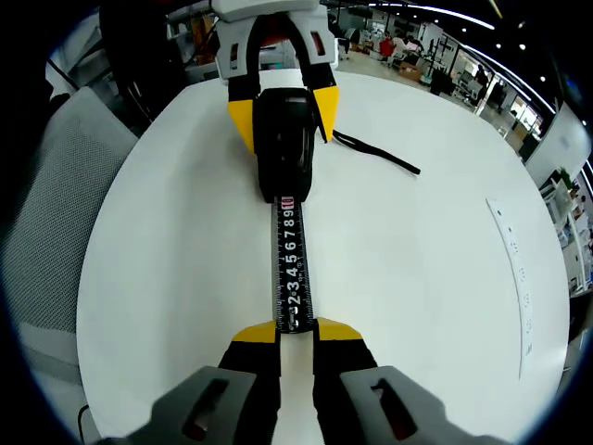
How far into the scene is the spot at [356, 67], counting from the camera (cm)? No need to be exact.
265 cm
How far does the camera sit from the spot at [372, 370] (cm)? No need to be exact.
5 cm
How far is the spot at [346, 284] from me, looking through this camera (cm)? No need to be exact.
14 cm
The spot at [228, 188] further away than the spot at [418, 135]?
no
is the spot at [234, 112] closer than 10 cm to the camera
no
How far away from the viewer does the spot at [390, 257] sit (cm)? No need to be exact.
15 cm
